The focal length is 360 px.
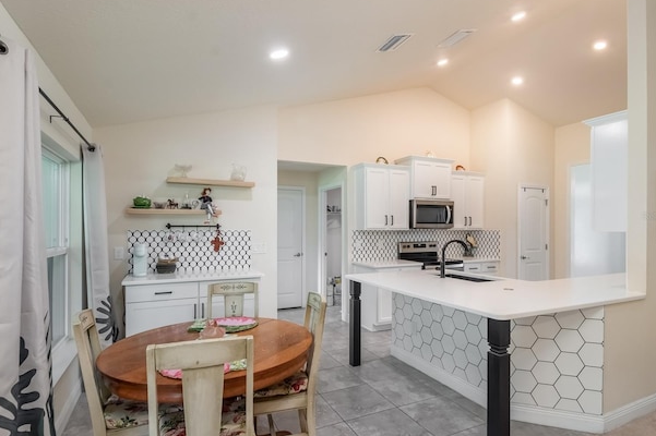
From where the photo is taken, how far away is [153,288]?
3.26 metres

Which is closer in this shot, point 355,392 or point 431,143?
point 355,392

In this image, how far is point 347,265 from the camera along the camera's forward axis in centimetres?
503

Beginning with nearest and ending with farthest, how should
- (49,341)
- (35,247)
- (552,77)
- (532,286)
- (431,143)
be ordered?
(35,247) → (49,341) → (532,286) → (552,77) → (431,143)

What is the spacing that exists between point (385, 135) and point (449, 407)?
3663 mm

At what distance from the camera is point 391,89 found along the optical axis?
16.7 feet

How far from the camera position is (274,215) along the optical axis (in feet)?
14.2

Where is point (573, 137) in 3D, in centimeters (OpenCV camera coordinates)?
(376, -123, 550)

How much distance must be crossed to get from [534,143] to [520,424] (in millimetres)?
4413

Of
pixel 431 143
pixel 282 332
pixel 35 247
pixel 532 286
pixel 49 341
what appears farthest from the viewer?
pixel 431 143

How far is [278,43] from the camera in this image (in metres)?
2.59

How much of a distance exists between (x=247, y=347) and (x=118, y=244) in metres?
2.88

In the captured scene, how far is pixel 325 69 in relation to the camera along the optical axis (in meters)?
3.43

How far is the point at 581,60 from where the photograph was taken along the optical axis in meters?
4.22

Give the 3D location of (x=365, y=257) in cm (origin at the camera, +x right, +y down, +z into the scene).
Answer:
(52, 55, 505)

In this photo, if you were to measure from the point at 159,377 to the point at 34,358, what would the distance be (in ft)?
1.54

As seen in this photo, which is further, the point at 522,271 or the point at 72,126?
the point at 522,271

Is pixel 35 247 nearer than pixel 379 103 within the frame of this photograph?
Yes

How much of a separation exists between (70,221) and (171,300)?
1.05 m

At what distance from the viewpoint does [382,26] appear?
110 inches

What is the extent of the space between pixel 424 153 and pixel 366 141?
1005mm

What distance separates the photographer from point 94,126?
11.7 ft

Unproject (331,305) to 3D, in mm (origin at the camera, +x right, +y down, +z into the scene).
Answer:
(60, 1500, 6209)
